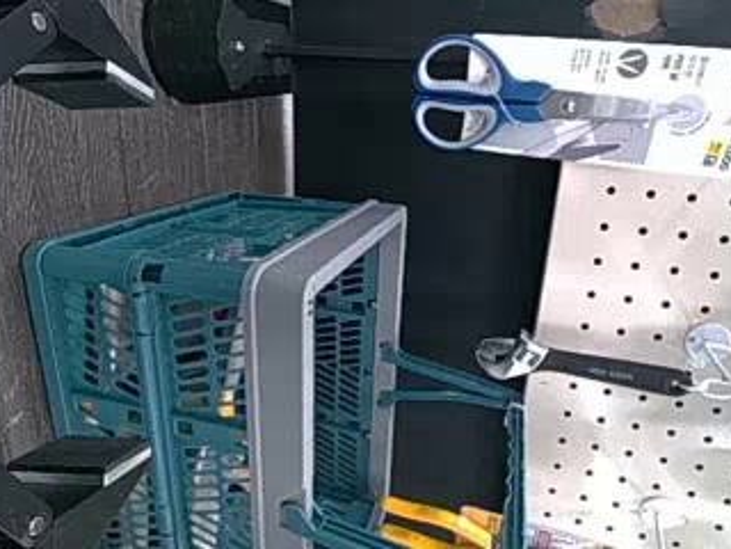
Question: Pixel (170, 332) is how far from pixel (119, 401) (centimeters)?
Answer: 5.6

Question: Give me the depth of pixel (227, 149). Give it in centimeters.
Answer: 42.0

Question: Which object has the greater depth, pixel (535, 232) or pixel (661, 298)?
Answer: pixel (535, 232)

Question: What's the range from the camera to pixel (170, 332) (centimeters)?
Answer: 24.9

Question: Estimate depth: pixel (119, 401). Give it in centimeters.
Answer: 26.9

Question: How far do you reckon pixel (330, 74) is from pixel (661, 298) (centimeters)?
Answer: 36.3

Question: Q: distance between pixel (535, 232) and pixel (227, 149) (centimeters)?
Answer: 28.6

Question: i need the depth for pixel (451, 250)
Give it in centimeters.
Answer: 49.1

